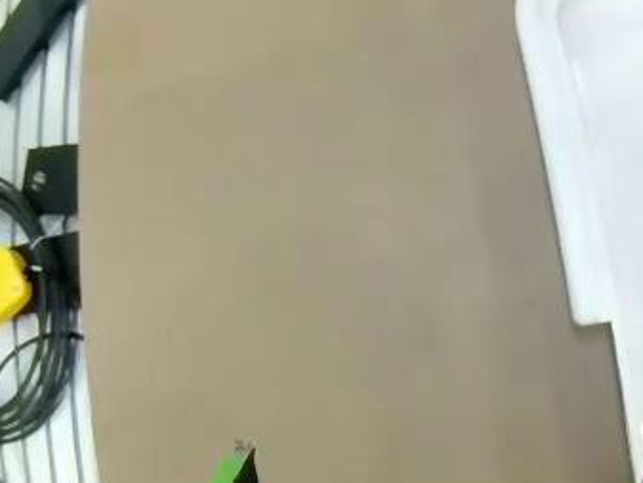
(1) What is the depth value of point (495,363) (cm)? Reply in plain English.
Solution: In this image, the depth of point (495,363) is roughly 29.6 cm.
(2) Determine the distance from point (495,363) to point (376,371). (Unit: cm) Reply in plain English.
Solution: Point (495,363) and point (376,371) are 5.4 cm apart.
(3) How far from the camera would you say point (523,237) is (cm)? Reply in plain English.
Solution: Measured from the camera, point (523,237) is 30.2 cm away.
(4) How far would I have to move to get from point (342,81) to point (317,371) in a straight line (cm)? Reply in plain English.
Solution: The segment joining point (342,81) and point (317,371) has a length of 14.4 cm.
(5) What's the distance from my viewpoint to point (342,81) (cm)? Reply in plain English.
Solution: In this image, the depth of point (342,81) is roughly 34.5 cm.
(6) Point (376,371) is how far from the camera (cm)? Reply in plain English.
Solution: The distance from the camera to point (376,371) is 31.1 cm.
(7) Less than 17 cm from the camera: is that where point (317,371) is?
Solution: no
